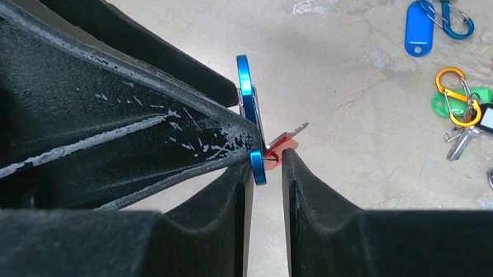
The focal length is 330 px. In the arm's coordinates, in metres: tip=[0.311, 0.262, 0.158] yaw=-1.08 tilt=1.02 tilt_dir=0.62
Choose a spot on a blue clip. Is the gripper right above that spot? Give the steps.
Blue clip: at (448, 9)
Where the gripper would land: (303, 156)
Offset right in the picture ≈ 0.125 m
Offset up in the picture ≈ 0.119 m
Picture right, in the arm's axes = (cos(yaw), sin(yaw)) = (cos(-1.08), sin(-1.08)) = (0.471, -0.882)
Picture up, in the arm's axes = (-sin(yaw), cos(yaw)) = (0.882, 0.471)
Move = offset right × picture right + offset up × picture up = 0.125 × (0.471, -0.882) + 0.119 × (0.882, 0.471) = (0.164, -0.054) m
New position = tip + move = (0.311, 0.262) + (0.164, -0.054) = (0.475, 0.208) m
Distance to move = √(0.164² + (-0.054)²) = 0.173 m
Lined up (within 0.02 m)? 0.173 ≥ 0.02, so no
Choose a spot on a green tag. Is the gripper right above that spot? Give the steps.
Green tag: at (485, 96)
Where the gripper would land: (303, 156)
Offset right in the picture ≈ 0.148 m
Offset up in the picture ≈ 0.047 m
Picture right, in the arm's axes = (cos(yaw), sin(yaw)) = (cos(-1.08), sin(-1.08)) = (0.471, -0.882)
Picture up, in the arm's axes = (-sin(yaw), cos(yaw)) = (0.882, 0.471)
Move = offset right × picture right + offset up × picture up = 0.148 × (0.471, -0.882) + 0.047 × (0.882, 0.471) = (0.111, -0.108) m
New position = tip + move = (0.311, 0.262) + (0.111, -0.108) = (0.422, 0.154) m
Distance to move = √(0.111² + (-0.108)²) = 0.155 m
Lined up (within 0.02 m)? 0.155 ≥ 0.02, so no
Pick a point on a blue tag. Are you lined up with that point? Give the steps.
Blue tag: at (419, 25)
Where the gripper would land: (303, 156)
Offset right in the picture ≈ 0.102 m
Offset up in the picture ≈ 0.109 m
Picture right, in the arm's axes = (cos(yaw), sin(yaw)) = (cos(-1.08), sin(-1.08)) = (0.471, -0.882)
Picture up, in the arm's axes = (-sin(yaw), cos(yaw)) = (0.882, 0.471)
Move = offset right × picture right + offset up × picture up = 0.102 × (0.471, -0.882) + 0.109 × (0.882, 0.471) = (0.144, -0.039) m
New position = tip + move = (0.311, 0.262) + (0.144, -0.039) = (0.455, 0.223) m
Distance to move = √(0.144² + (-0.039)²) = 0.149 m
Lined up (within 0.02 m)? 0.149 ≥ 0.02, so no
